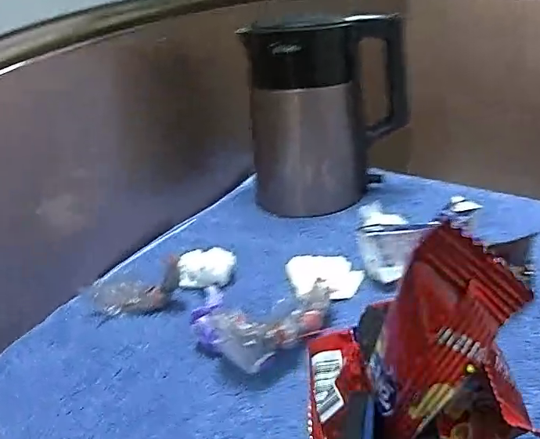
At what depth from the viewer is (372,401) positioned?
10.1 cm

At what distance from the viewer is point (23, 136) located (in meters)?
0.453

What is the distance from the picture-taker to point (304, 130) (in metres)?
0.565

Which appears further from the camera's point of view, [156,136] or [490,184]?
[490,184]

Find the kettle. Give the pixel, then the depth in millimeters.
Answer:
(318, 114), 558 millimeters

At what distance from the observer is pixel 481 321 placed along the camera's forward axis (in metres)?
0.085

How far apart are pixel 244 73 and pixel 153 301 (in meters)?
0.395

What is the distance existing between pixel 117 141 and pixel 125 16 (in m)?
0.149

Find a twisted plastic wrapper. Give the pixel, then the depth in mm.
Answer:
(261, 327), 355 mm

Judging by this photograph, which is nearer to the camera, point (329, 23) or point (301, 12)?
point (329, 23)

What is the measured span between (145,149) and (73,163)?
0.107 meters

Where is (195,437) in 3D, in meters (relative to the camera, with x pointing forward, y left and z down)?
(0.326, 0.061, 0.155)

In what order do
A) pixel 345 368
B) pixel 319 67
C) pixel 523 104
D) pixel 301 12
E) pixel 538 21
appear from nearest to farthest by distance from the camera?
pixel 345 368, pixel 319 67, pixel 301 12, pixel 538 21, pixel 523 104

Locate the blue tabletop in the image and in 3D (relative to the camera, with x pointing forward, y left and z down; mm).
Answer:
(124, 401), at (369, 128, 144)

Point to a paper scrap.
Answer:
(323, 273)

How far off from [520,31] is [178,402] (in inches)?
43.12

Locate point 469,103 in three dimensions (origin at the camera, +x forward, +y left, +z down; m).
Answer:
(1.151, -0.504, -0.313)

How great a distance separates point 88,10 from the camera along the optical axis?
1.573ft

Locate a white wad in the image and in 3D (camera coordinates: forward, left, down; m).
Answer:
(207, 267), at (0.486, 0.065, 0.047)

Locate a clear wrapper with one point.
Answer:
(128,291)

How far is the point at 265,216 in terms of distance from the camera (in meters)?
0.620

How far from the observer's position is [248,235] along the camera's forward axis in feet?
1.915

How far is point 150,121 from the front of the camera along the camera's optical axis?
1.942 feet
